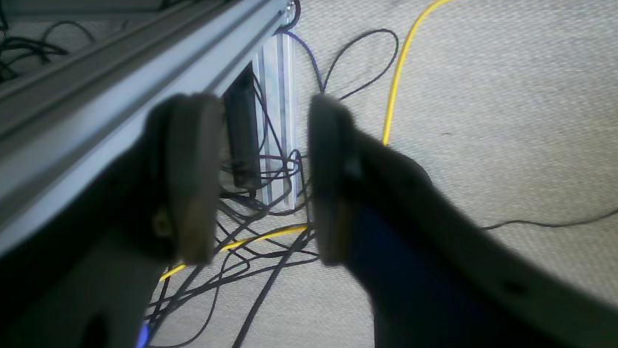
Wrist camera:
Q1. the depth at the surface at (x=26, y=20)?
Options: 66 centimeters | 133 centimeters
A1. 66 centimeters

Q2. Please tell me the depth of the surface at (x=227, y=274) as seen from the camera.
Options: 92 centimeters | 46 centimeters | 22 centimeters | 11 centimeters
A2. 92 centimeters

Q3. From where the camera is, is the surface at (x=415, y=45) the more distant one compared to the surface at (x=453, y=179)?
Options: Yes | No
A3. No

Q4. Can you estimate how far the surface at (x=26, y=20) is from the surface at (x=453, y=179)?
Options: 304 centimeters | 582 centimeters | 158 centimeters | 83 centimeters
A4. 83 centimeters

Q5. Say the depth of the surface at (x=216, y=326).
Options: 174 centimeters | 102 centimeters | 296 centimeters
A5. 102 centimeters

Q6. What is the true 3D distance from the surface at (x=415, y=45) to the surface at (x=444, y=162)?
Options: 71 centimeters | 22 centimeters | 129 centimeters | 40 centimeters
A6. 22 centimeters

